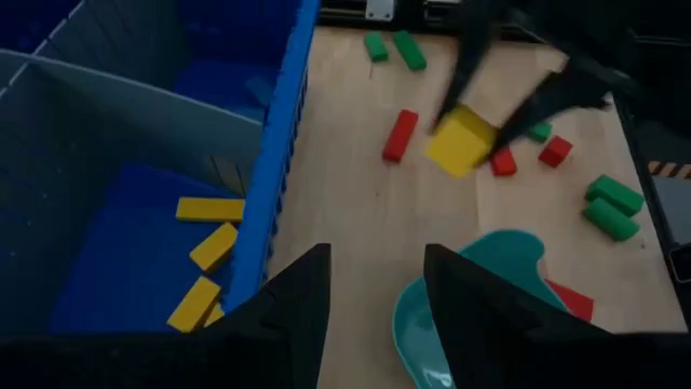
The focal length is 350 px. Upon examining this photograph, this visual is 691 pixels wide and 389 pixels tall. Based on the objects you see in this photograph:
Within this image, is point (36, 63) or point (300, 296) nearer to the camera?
point (300, 296)

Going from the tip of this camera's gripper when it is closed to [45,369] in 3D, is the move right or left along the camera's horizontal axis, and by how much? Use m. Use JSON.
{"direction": "left", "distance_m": 0.041}

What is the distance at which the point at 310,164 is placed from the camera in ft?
1.738

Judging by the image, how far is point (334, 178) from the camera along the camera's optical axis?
519mm

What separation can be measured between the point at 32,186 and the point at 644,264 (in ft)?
2.414

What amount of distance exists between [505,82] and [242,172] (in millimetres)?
484

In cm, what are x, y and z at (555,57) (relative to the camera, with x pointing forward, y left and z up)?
(64.7, -38.8, 26.2)

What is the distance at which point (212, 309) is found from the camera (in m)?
0.405

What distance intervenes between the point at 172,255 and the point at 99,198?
4.97 inches

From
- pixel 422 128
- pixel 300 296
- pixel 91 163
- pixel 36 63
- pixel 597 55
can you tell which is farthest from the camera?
pixel 422 128

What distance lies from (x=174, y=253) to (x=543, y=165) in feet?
1.791

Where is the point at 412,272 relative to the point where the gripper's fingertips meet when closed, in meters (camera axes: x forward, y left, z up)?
(0.345, -0.075, -0.078)

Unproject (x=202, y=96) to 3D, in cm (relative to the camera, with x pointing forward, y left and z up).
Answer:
(56.2, 23.5, 16.4)

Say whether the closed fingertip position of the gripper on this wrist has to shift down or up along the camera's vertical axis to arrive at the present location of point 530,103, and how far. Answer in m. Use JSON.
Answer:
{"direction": "up", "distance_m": 0.076}

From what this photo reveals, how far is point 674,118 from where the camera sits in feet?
0.559

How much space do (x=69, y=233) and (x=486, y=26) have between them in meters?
0.486

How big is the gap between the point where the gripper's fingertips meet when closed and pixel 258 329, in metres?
0.058

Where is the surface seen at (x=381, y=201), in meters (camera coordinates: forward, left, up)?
(0.503, -0.048, -0.005)

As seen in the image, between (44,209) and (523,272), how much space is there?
1.743 feet

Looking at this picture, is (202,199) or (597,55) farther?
(202,199)

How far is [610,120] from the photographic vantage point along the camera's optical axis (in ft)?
1.897

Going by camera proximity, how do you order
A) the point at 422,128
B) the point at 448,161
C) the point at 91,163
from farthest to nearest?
the point at 422,128 > the point at 91,163 > the point at 448,161

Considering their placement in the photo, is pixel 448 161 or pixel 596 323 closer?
pixel 448 161

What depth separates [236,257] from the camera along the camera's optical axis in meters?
0.258

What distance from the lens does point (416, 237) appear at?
47.7 centimetres

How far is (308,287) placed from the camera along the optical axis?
7.3 centimetres

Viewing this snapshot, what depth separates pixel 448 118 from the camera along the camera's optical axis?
0.231 metres
